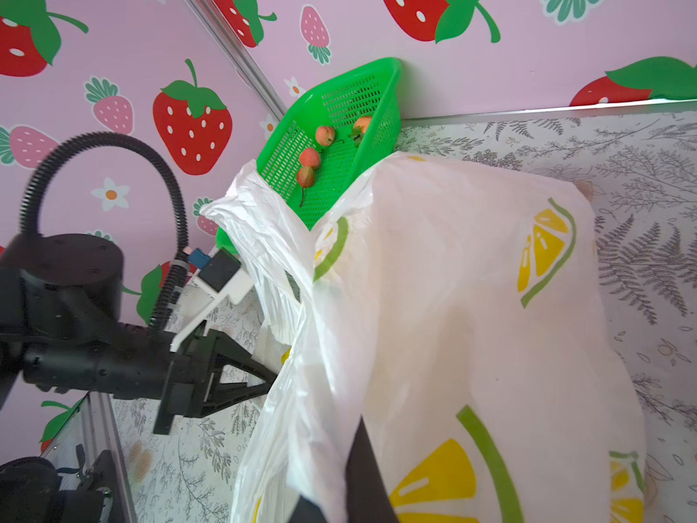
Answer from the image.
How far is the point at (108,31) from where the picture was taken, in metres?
0.533 metres
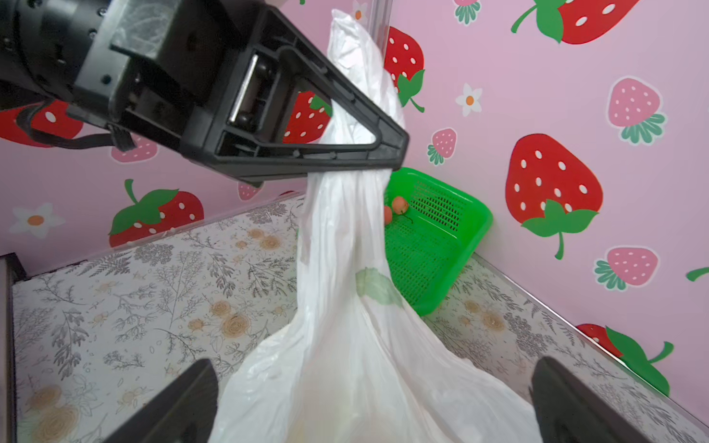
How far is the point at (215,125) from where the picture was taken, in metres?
0.126 metres
